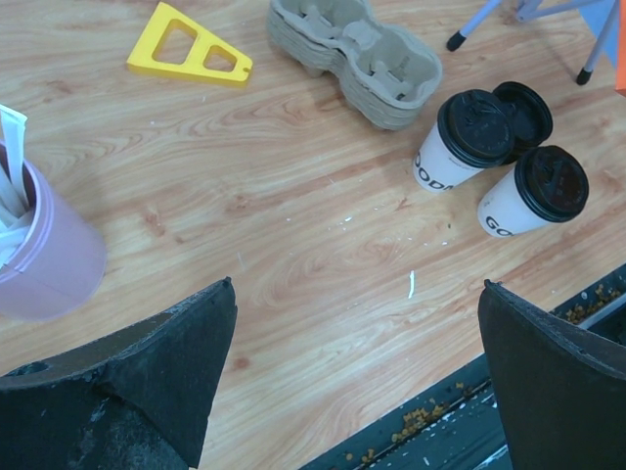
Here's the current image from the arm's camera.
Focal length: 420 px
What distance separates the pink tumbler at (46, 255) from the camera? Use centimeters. 31.0 centimeters.
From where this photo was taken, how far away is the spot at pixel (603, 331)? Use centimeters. 51.7 centimeters.
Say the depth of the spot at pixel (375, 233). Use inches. 19.7 inches.
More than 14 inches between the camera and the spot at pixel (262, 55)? Yes.
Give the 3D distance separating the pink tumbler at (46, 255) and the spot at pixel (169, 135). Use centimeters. 22.0 centimeters.
